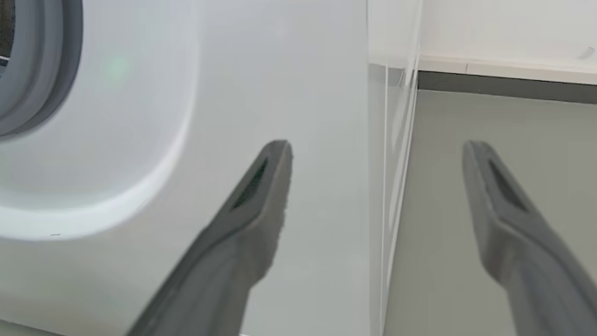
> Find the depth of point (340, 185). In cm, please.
21.9 centimetres
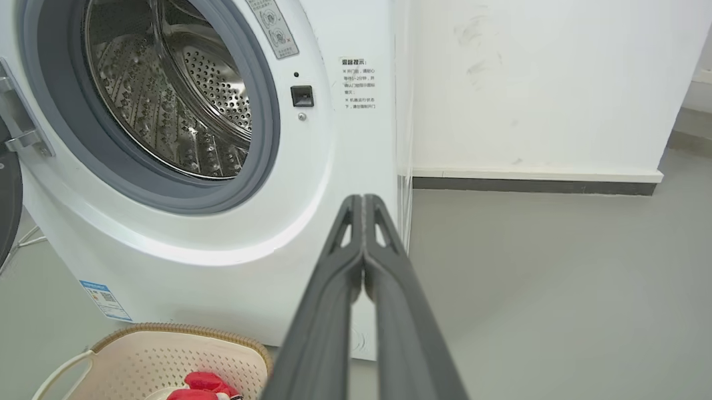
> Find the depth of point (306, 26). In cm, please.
29.5 centimetres
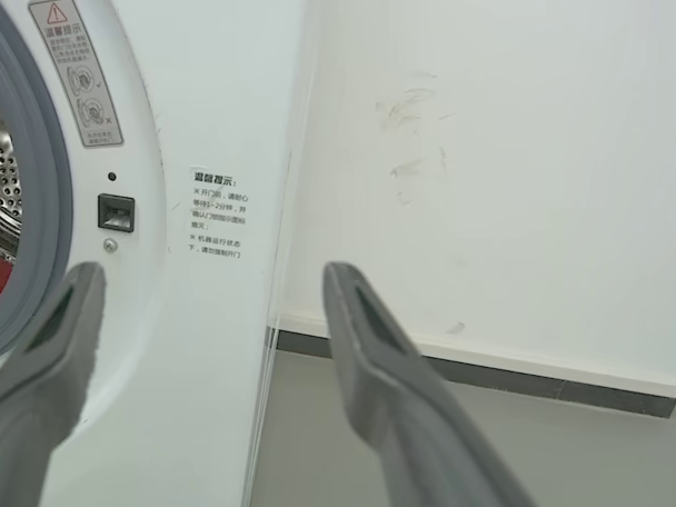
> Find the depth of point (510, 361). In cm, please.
101.8 centimetres
